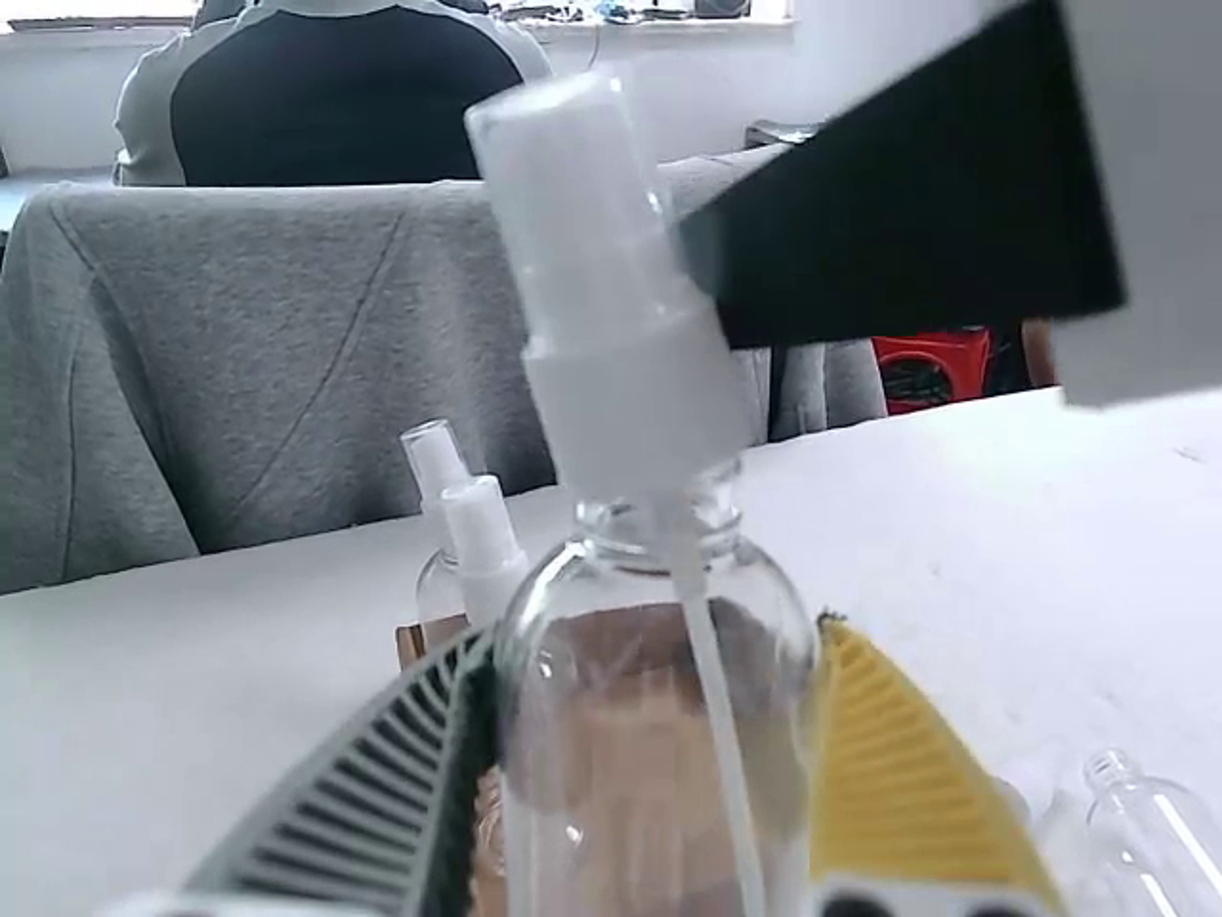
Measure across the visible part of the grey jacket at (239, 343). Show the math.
Actual size ≈ 20.8 cm
Edge pixels: (210, 190), (278, 539)
Size in pixels = √((278 − 210)² + (539 − 190)²) = 356 px
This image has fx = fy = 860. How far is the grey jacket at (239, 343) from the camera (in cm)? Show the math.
Distance = focal length × actual size ÷ size in pixels = 860 × 20.8 ÷ 356 = 50.2 cm
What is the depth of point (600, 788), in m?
0.106
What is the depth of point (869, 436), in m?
0.572
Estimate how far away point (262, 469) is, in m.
0.525
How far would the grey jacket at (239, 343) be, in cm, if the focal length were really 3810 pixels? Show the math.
Distance = focal length × actual size ÷ size in pixels = 3810 × 20.8 ÷ 356 = 222.6 cm
